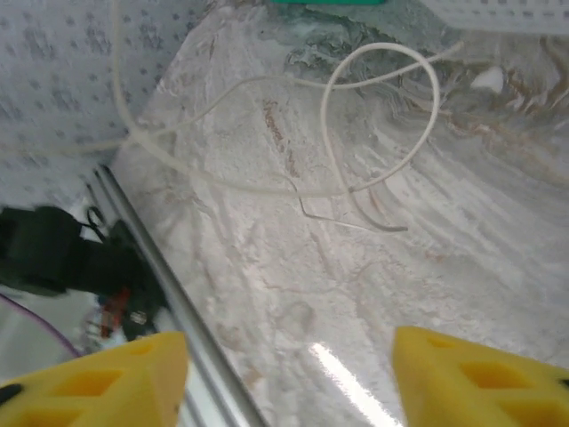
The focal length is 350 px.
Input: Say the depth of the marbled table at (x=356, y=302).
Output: Approximately 243mm.
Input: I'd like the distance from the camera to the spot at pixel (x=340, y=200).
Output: About 280mm.
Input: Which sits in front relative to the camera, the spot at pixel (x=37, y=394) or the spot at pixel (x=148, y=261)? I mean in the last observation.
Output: The spot at pixel (x=37, y=394) is closer to the camera.
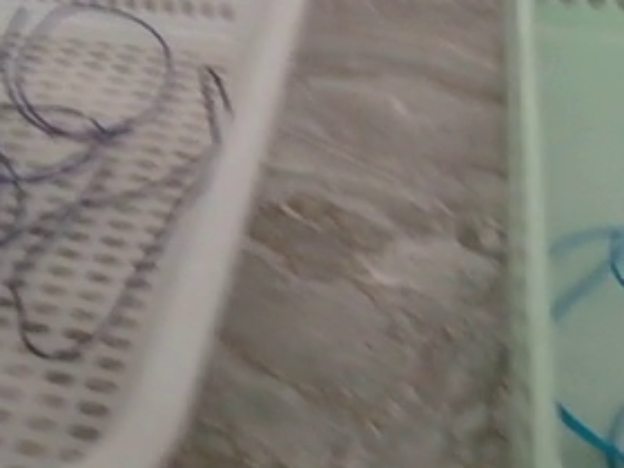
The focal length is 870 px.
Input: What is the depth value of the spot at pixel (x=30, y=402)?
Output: Maybe 302mm.
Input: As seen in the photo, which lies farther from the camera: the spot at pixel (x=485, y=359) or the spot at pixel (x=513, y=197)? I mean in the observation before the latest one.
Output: I'd go with the spot at pixel (x=513, y=197).
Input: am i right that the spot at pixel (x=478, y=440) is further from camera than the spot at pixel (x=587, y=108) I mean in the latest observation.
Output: no
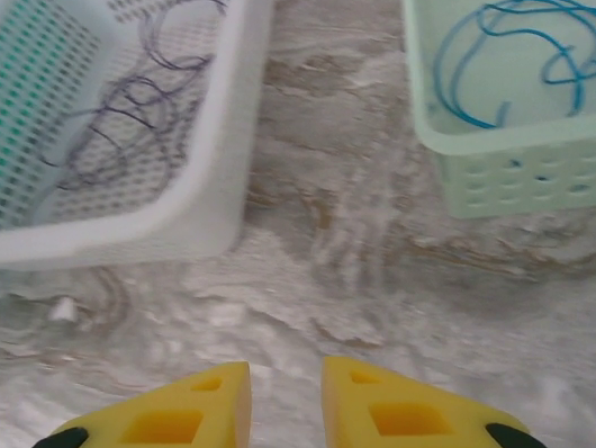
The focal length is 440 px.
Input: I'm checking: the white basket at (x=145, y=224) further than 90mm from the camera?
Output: yes
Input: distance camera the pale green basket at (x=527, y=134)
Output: Approximately 164mm.
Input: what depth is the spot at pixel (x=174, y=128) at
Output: About 353mm from the camera.
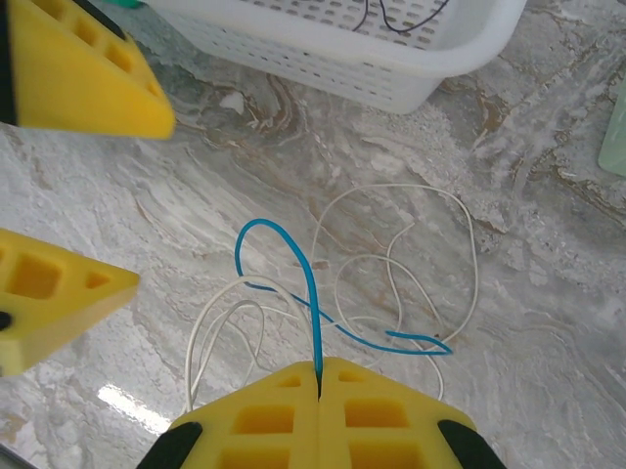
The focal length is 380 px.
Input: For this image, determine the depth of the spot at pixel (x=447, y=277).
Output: The camera is 252mm from the spot at pixel (x=447, y=277).
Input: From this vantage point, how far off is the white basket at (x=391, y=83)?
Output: Approximately 227mm.
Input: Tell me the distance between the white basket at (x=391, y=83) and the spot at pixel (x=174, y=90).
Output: Roughly 188mm.
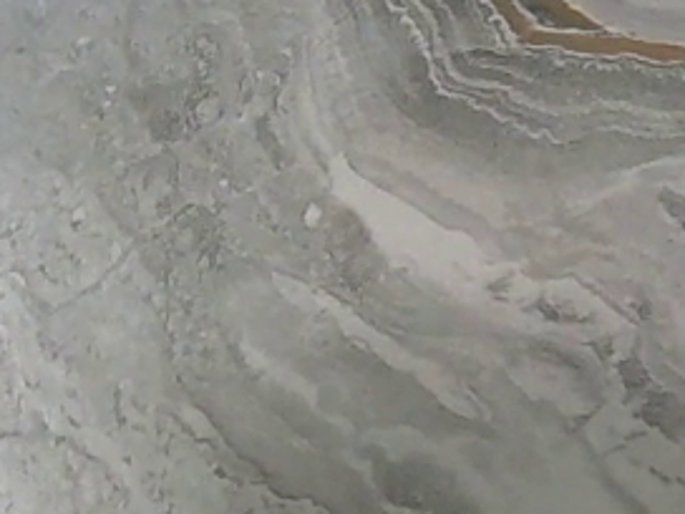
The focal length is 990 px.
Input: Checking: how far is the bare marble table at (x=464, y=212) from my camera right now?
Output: Its depth is about 121mm.
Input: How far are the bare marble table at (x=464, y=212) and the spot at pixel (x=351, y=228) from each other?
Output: They're about 15mm apart.
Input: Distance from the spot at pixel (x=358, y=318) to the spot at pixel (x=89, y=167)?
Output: About 50mm.
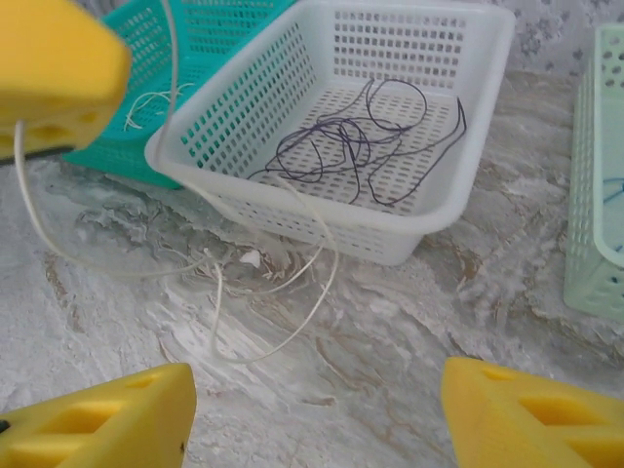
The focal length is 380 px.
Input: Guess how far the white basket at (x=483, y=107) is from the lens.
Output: 302mm from the camera.
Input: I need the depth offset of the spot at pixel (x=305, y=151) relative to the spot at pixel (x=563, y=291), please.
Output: by 140mm
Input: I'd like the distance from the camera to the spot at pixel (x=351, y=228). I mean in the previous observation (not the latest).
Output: That's 126mm.
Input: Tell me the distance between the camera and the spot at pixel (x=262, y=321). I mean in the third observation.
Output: It's roughly 256mm from the lens.
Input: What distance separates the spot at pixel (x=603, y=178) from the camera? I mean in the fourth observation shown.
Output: The depth is 258mm.
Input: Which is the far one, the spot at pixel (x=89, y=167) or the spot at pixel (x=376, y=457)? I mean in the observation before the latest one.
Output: The spot at pixel (x=89, y=167), by depth.
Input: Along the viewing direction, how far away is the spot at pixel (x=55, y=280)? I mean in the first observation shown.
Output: Roughly 355mm.
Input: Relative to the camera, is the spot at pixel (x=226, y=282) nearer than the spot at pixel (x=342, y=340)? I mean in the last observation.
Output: no
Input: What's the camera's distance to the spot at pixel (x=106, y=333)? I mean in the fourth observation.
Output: The depth is 267mm.
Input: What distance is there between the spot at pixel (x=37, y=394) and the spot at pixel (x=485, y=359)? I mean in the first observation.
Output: It comes to 86mm.
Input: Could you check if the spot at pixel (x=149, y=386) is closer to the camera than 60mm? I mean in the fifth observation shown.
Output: no
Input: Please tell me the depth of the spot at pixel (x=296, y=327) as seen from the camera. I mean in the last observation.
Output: I'd say 317mm.
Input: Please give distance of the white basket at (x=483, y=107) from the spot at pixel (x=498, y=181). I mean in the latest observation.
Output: approx 118mm
